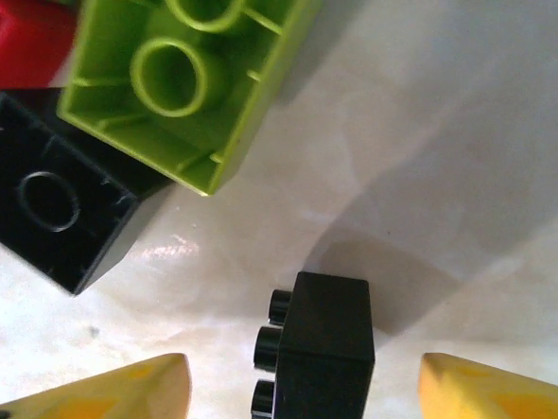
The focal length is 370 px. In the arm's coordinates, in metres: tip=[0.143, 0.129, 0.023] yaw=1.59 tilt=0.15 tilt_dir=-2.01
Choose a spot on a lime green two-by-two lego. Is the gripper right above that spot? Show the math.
Lime green two-by-two lego: at (175, 79)
Where the gripper would land: (305, 371)
Gap right in the picture ≈ -0.029 m
Gap up in the picture ≈ 0.068 m
Picture right, in the arm's axes = (cos(yaw), sin(yaw)) = (cos(1.59), sin(1.59)) = (-0.019, 1.000)
Picture up, in the arm's axes = (-sin(yaw), cos(yaw)) = (-1.000, -0.019)
Move = gap right × picture right + gap up × picture up = -0.029 × (-0.019, 1.000) + 0.068 × (-1.000, -0.019) = (-0.067, -0.030) m
Target = tip + move = (0.143, 0.129) + (-0.067, -0.030) = (0.076, 0.099) m
Distance to move = √((-0.067)² + (-0.030)²) = 0.073 m
Lined up (within 0.02 m)? 0.073 ≥ 0.02, so no
